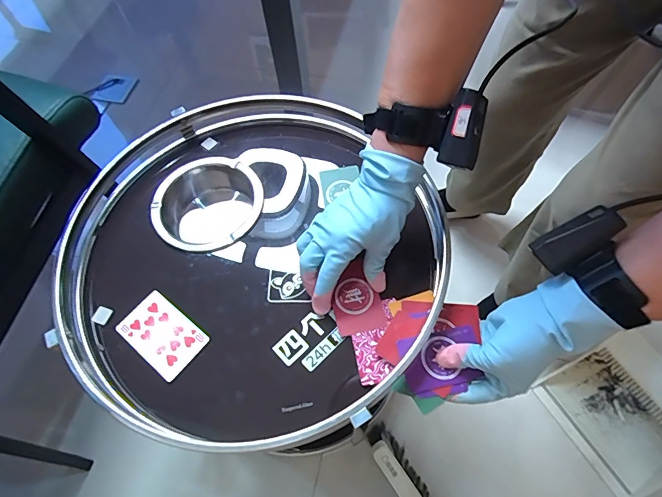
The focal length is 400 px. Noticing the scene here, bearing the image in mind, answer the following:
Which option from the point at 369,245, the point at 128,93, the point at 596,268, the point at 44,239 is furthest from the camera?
the point at 128,93

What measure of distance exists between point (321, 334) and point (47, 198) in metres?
0.53

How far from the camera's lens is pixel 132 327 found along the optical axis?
45.1 cm

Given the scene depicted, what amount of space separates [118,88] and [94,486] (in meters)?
1.21

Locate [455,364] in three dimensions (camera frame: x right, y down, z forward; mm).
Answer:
(125, 116, 403)

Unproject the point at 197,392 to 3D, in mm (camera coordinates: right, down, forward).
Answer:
(-139, 150, 419)

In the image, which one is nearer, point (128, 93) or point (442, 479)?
point (442, 479)

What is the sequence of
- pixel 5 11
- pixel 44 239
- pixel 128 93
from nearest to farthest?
pixel 44 239 < pixel 128 93 < pixel 5 11

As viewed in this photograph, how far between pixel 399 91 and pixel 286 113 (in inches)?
9.72

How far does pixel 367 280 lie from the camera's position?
0.45 metres

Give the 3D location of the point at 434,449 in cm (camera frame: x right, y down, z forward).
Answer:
(21.5, 41.7, 83.5)

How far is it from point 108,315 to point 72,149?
390 mm

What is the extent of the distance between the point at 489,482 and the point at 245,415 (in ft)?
2.12

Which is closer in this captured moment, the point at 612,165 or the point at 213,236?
the point at 612,165

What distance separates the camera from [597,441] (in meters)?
0.82

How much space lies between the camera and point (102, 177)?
0.51m

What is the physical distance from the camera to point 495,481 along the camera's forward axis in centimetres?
81.0

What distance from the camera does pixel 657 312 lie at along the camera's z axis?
31.5cm

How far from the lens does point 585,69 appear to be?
560 mm

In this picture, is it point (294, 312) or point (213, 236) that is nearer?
point (294, 312)

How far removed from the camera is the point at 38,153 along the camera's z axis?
2.080ft

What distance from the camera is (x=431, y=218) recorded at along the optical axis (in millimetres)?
454

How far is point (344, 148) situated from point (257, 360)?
12.05 inches
